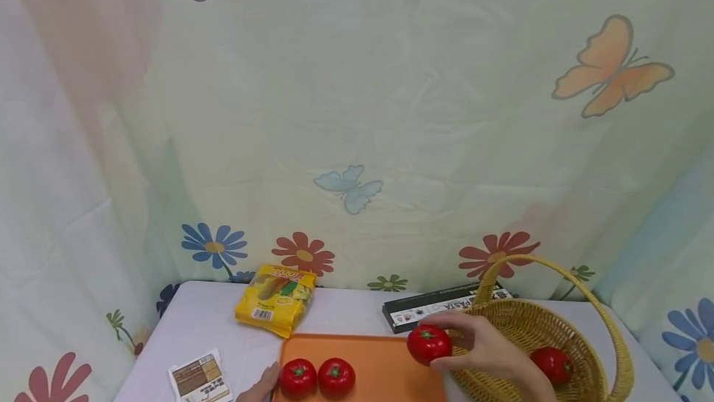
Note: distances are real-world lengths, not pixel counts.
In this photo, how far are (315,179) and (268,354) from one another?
1.299ft

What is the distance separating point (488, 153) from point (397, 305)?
0.39m

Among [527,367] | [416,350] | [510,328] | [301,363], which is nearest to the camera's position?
[527,367]

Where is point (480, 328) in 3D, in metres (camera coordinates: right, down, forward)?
(0.168, 0.194, 0.496)

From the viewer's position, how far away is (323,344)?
701 mm

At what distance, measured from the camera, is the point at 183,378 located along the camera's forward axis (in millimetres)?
614

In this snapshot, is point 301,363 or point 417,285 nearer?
point 301,363

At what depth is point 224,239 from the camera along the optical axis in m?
0.75

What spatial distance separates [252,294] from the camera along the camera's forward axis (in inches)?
28.99

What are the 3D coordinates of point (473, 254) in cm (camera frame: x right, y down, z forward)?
(24.9, 13.0, 78.8)

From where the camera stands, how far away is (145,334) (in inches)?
28.67

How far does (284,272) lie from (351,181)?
1.055 feet

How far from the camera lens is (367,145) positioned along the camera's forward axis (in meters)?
0.59

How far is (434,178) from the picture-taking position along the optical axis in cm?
64.1

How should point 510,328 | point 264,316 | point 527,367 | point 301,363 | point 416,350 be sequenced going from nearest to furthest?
point 527,367 < point 416,350 < point 301,363 < point 264,316 < point 510,328

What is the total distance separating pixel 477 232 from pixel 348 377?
40.1 cm

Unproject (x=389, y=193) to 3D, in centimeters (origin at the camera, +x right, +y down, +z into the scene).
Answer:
(5.8, -1.5, 65.5)

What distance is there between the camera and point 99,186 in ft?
1.85

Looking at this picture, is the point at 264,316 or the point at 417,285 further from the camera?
the point at 417,285

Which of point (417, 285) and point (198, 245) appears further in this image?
point (417, 285)

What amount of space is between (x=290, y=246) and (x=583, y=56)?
63.8cm

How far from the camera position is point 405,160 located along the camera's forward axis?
610 mm

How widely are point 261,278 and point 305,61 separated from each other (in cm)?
53.2
